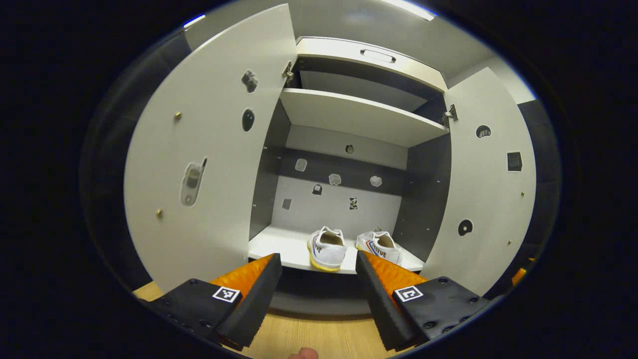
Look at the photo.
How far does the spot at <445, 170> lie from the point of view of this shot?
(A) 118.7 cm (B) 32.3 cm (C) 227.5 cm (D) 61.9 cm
(B) 32.3 cm
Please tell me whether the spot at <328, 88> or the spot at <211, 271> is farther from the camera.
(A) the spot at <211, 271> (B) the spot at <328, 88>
(B) the spot at <328, 88>
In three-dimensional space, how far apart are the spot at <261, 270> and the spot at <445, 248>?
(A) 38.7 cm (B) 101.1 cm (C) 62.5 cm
(A) 38.7 cm
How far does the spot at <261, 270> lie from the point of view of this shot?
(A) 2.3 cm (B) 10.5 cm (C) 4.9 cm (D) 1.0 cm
(B) 10.5 cm
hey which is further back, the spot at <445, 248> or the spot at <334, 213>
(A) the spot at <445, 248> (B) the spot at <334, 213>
(B) the spot at <334, 213>
